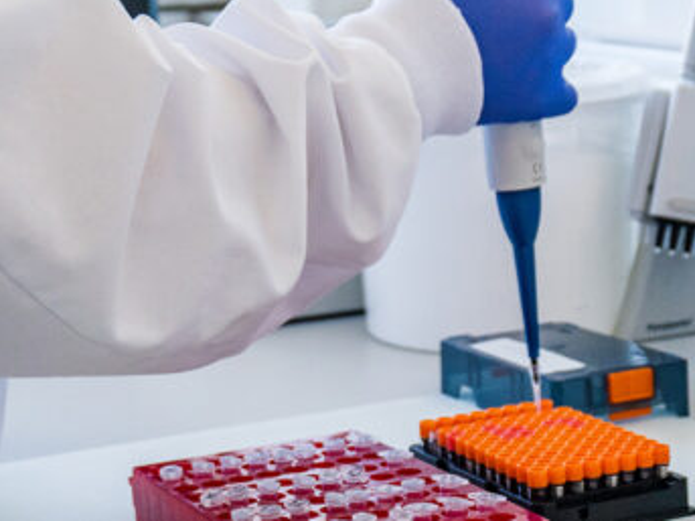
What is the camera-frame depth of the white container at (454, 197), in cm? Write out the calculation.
Edges: (591, 56), (593, 330)
Physical size parallel to the image plane ≈ 23.8 cm
Apparent size = √((593 - 591)² + (330 - 56)²) = 274 px
Focal length ≈ 1420 px
Distance = focal length · physical size / apparent size = 1420 · 23.8 / 274 = 123.3 cm
